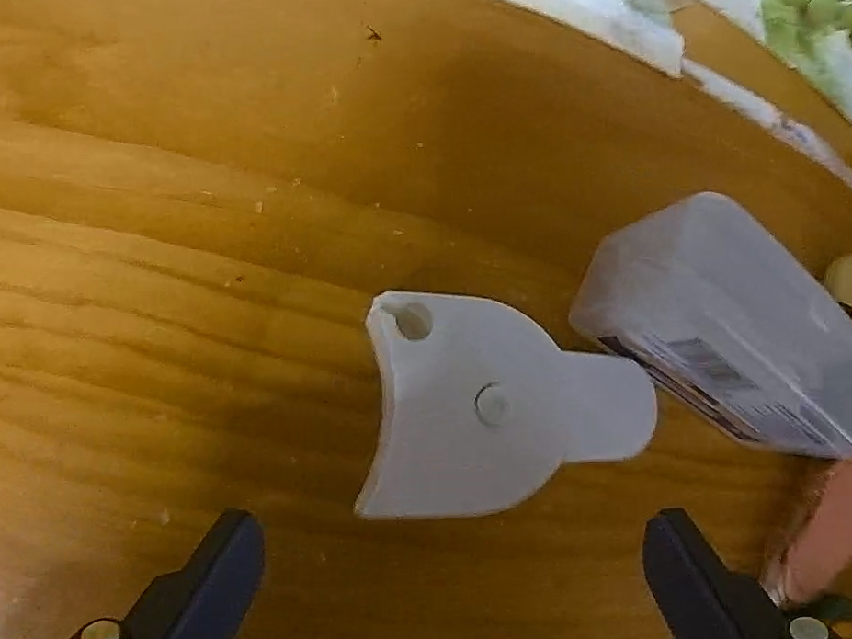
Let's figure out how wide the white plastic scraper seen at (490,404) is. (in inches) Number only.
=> 1.9
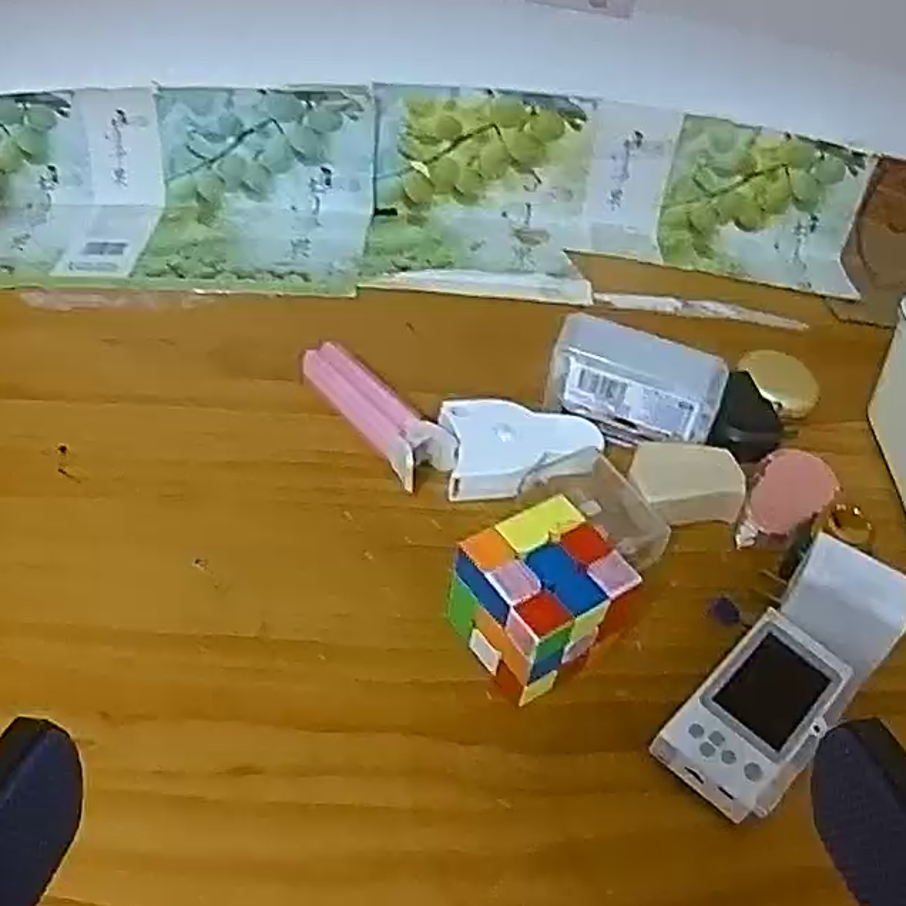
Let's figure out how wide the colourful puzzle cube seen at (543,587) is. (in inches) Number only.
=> 2.9
